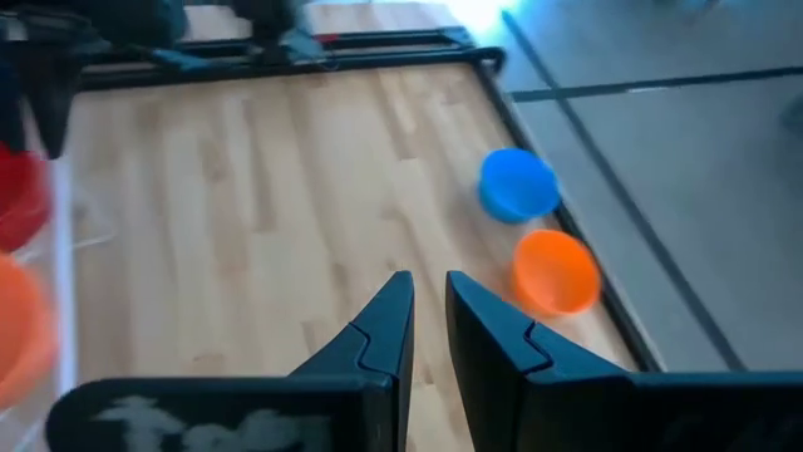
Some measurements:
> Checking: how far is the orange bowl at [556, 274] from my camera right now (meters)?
0.580 meters.
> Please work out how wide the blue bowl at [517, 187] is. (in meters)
0.121 meters.
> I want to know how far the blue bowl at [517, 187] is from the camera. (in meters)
0.638 meters.
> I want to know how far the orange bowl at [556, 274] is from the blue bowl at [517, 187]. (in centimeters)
14.6 centimeters.
